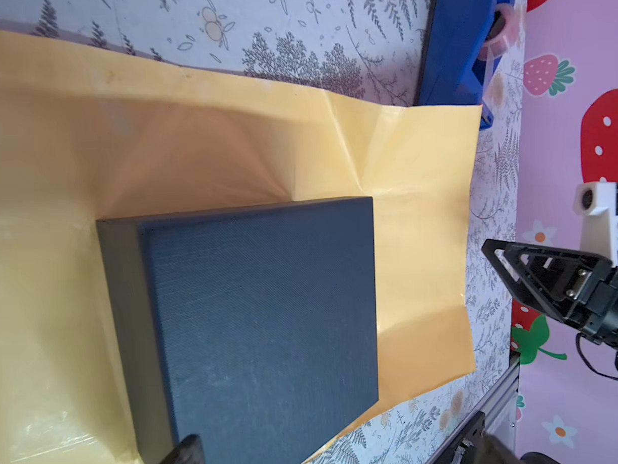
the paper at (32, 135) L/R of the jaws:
left
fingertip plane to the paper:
9.7 centimeters
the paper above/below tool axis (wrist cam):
6.7 centimeters up
